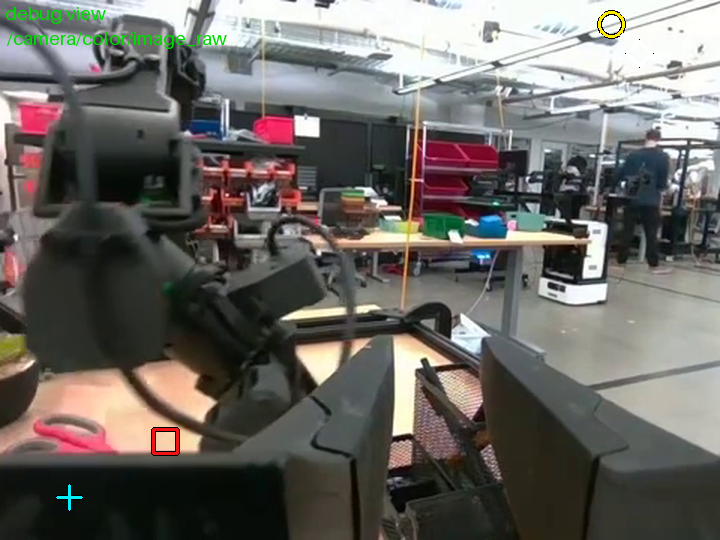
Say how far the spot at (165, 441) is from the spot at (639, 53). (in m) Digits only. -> 6.22
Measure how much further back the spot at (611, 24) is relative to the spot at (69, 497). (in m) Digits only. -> 4.45
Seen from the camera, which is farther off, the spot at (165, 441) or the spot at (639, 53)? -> spot at (639, 53)
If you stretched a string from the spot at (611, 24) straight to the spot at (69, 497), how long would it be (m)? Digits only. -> 5.61
